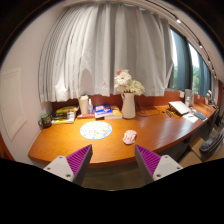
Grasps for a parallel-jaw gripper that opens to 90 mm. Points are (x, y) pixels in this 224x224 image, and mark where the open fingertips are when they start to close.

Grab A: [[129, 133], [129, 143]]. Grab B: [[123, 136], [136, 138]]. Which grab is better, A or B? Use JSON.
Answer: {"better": "B", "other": "too_narrow"}

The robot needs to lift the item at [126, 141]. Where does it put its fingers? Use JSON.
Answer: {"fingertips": [[122, 136], [136, 140]]}

